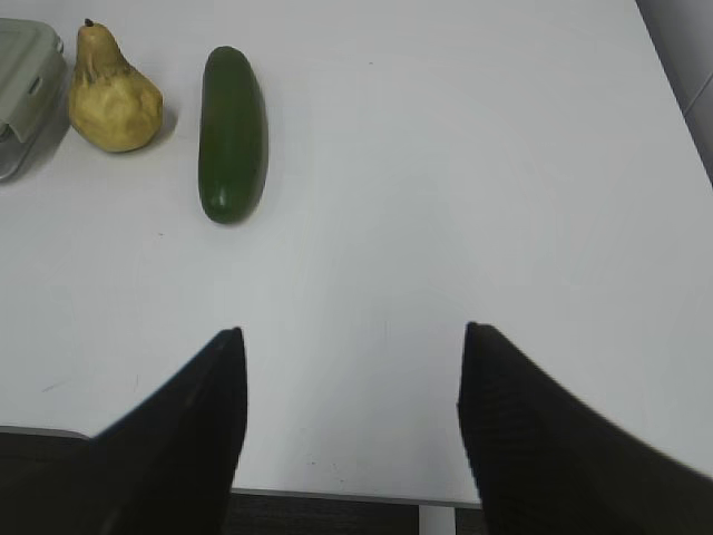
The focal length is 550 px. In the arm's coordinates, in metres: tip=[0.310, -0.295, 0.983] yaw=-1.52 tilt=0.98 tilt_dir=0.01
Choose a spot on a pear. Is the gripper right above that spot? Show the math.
Pear: at (113, 94)
Where the gripper would land: (325, 499)
Gap right in the picture ≈ -0.157 m
Gap up in the picture ≈ 0.260 m
Picture right, in the arm's axes = (cos(yaw), sin(yaw)) = (cos(-1.52), sin(-1.52)) = (0.051, -0.999)
Picture up, in the arm's axes = (-sin(yaw), cos(yaw)) = (0.999, 0.051)
Move = gap right · picture right + gap up · picture up = -0.157 · (0.051, -0.999) + 0.260 · (0.999, 0.051) = (0.252, 0.170) m
New position = tip + move = (0.310, -0.295) + (0.252, 0.170) = (0.562, -0.125) m
Length of the move = √(0.252² + 0.170²) = 0.304 m
Lined up (within 0.02 m)? 0.304 ≥ 0.02, so no
